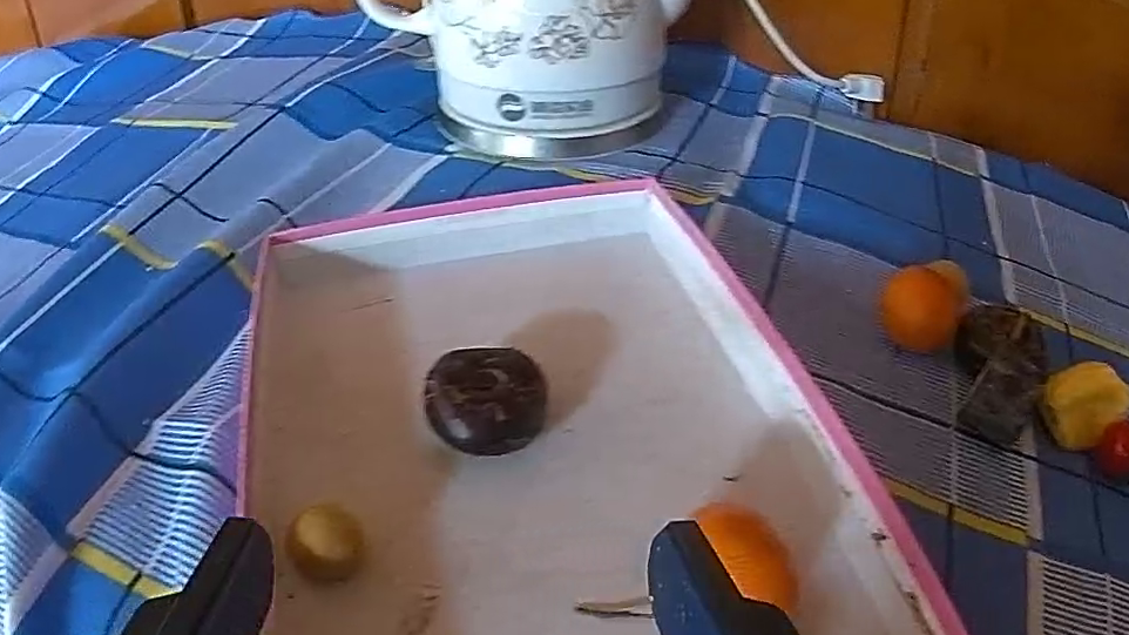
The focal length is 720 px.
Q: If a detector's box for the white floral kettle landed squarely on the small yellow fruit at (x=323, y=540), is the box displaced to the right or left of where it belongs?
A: left
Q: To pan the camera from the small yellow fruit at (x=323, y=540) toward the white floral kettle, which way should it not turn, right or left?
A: left
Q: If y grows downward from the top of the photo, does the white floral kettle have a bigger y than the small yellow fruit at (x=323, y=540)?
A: no
